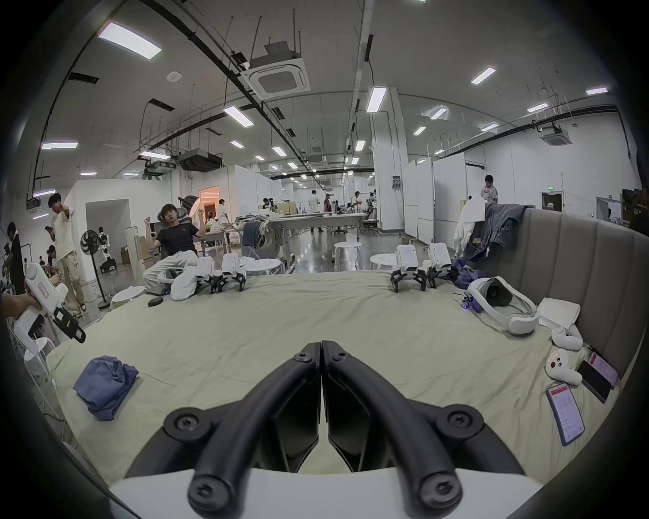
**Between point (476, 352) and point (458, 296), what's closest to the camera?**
point (476, 352)

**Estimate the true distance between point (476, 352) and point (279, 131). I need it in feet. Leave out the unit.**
22.4

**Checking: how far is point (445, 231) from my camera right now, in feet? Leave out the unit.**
10.6

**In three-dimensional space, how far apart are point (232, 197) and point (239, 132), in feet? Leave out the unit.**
8.7

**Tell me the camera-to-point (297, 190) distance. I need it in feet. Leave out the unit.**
23.6

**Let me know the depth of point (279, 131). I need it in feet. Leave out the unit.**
17.2

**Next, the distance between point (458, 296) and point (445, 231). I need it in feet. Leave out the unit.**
10.6

